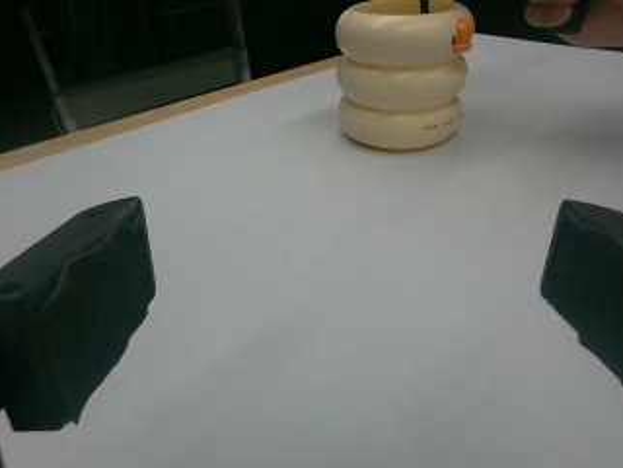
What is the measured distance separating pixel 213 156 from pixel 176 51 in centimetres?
167.3

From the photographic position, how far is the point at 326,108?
44.4 centimetres

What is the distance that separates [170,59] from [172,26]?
13.1cm

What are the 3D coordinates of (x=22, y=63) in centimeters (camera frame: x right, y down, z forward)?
(-96.7, -57.0, 141.6)

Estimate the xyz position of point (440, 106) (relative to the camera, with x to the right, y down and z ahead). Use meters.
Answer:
(0.100, -0.099, 0.325)

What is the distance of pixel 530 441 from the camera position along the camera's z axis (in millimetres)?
150

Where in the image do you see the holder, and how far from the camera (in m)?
(403, 82), 0.304 m

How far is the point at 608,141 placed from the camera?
0.342 meters

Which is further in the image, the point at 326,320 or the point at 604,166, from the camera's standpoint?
the point at 604,166

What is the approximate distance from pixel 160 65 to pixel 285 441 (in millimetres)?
1867

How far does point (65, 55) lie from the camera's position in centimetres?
152.6

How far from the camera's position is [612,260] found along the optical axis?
0.071 metres

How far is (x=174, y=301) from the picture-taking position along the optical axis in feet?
0.720

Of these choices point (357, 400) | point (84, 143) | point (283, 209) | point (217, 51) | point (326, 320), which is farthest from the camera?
point (217, 51)

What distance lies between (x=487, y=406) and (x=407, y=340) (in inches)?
1.66

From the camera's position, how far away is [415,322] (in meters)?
0.199

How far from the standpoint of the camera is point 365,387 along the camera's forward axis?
0.566 ft

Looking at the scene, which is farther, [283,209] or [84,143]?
[84,143]
